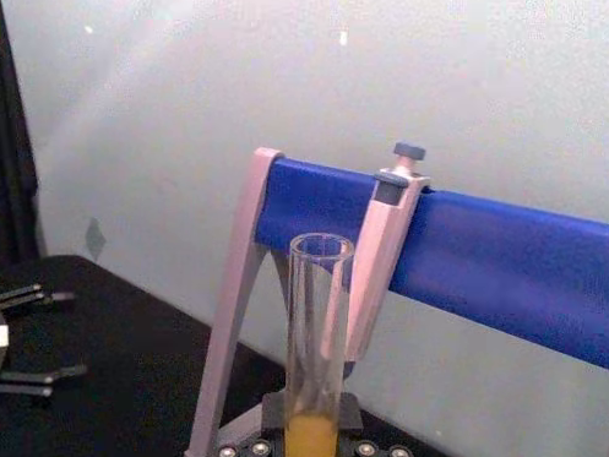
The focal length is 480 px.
Q1. Between pixel <532, 239> and pixel <545, 61>, how much farther out is the latter in inches? Return JSON.
A1. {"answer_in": 3.2}

Q2. What distance separates pixel <64, 192> from the camera in inches? Return JSON.
A2. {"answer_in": 33.1}

Q3. Tell me how far into the scene pixel <245, 411> sits, measured from the camera. In inches, please. Return JSON.
A3. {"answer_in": 19.2}

Q4. Depth of pixel <281, 16> from the viewer in inches? Return JSON.
A4. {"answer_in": 18.6}

Q5. For pixel <528, 170> and pixel <423, 309>, which is farther from the camera? Return JSON.
A5. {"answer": "pixel <423, 309>"}

